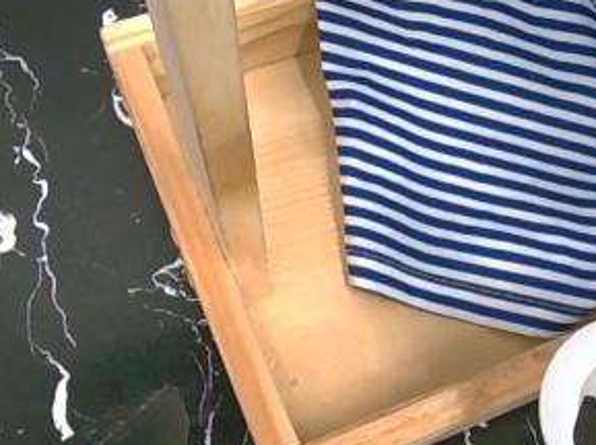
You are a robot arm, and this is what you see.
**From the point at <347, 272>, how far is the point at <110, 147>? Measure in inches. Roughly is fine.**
6 in

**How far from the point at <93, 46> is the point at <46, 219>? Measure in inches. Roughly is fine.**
I'd say 4 in.

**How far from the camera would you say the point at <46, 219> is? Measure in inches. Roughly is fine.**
The depth is 17 in.

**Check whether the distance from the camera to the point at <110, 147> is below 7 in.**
No

